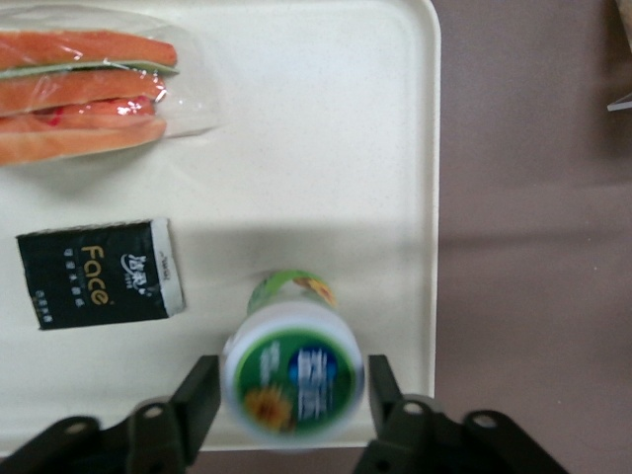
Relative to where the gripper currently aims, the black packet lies 4.1 inches to the left and 1.2 inches up.
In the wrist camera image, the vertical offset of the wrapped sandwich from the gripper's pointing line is 4.5 inches up.
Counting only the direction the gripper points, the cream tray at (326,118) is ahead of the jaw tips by 2.8 inches.
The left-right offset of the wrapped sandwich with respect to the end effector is 3.5 inches to the left.
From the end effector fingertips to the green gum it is 0.7 inches.
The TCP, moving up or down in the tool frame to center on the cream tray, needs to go 4.4 inches up.
